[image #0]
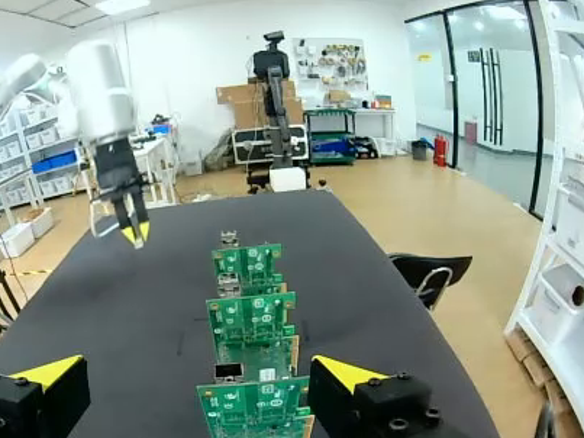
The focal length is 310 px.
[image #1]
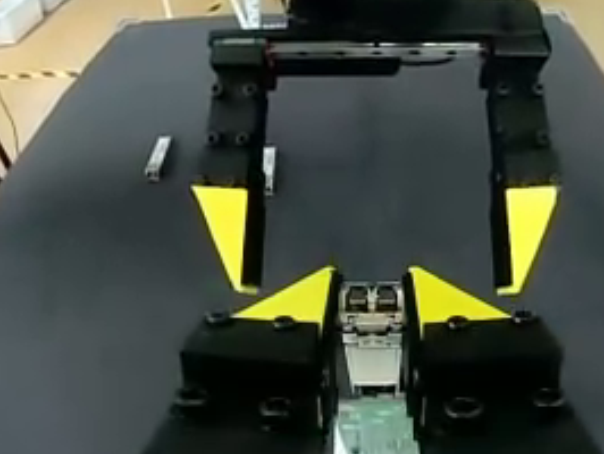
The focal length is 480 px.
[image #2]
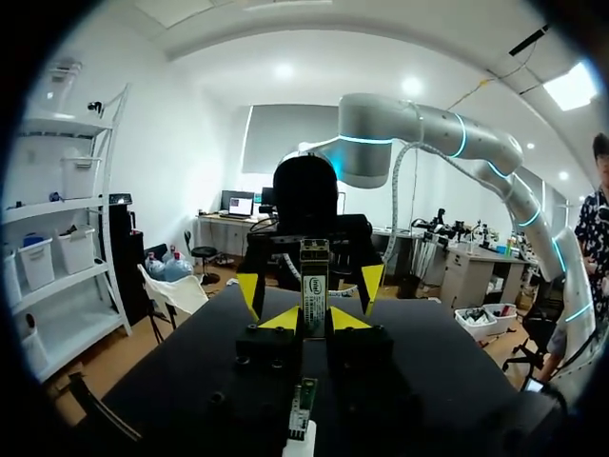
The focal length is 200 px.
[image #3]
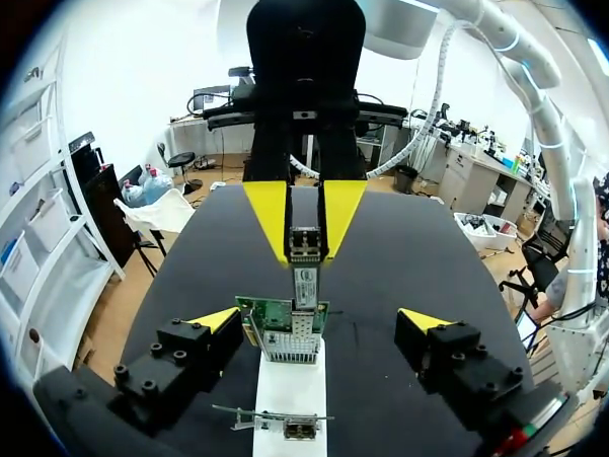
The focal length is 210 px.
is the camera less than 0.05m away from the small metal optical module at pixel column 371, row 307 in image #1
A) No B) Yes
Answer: A)
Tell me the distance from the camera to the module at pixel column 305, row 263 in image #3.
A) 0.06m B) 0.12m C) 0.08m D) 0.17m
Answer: B)
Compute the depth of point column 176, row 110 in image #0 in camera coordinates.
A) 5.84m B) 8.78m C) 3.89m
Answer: C)
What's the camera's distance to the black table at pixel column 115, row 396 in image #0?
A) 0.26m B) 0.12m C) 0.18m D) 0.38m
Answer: A)
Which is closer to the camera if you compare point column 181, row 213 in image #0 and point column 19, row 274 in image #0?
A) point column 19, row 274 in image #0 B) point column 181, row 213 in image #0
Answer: B)
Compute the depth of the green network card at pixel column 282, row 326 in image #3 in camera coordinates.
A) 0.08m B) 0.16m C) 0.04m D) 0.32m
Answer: B)
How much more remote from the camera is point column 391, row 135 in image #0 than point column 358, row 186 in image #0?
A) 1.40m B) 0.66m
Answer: A)
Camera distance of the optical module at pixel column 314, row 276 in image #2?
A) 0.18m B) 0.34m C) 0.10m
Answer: C)
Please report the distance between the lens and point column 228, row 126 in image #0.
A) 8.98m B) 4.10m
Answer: B)
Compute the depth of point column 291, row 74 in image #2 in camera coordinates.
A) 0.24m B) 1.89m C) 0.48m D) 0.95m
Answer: B)
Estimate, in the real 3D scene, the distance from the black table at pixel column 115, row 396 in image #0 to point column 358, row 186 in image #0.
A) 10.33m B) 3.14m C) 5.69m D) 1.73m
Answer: B)
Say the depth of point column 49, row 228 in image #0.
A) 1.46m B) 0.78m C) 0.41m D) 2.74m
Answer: D)
